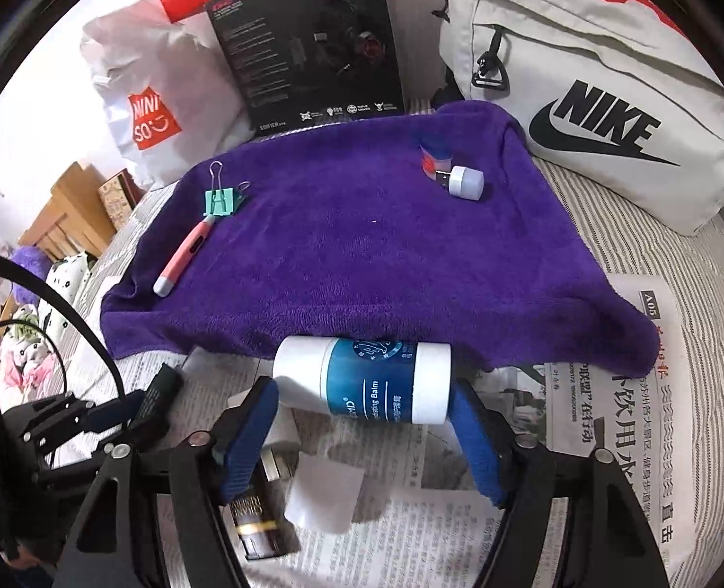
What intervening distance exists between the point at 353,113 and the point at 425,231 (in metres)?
0.238

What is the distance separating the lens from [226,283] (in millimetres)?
198

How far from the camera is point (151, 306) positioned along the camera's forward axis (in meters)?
0.202

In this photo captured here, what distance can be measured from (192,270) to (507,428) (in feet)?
0.798

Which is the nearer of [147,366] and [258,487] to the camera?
[258,487]

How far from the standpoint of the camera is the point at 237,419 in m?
0.083

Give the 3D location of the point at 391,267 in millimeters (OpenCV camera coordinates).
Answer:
(18, -16, 175)

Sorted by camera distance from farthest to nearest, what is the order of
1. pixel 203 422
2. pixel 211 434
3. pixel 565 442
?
pixel 203 422 > pixel 565 442 > pixel 211 434

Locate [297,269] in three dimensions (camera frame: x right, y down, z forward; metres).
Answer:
(-0.043, -0.016, 0.189)

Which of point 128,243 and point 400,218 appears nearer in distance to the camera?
point 400,218

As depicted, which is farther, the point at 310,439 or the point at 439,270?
the point at 439,270

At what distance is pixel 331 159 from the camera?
25.7 centimetres

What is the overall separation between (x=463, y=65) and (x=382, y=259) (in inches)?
8.63

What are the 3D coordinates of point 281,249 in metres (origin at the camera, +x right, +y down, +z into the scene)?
(-0.058, -0.033, 0.204)

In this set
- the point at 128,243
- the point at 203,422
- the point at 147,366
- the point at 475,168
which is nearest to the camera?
the point at 203,422

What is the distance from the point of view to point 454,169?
0.609 ft

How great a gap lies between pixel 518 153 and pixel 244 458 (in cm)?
24.5

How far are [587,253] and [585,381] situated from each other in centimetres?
6.7

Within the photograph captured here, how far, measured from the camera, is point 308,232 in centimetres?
20.8

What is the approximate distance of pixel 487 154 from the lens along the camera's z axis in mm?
213

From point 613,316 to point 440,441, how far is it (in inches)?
3.97

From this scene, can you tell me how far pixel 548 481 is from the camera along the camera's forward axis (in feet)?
0.168

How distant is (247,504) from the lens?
10.4 centimetres
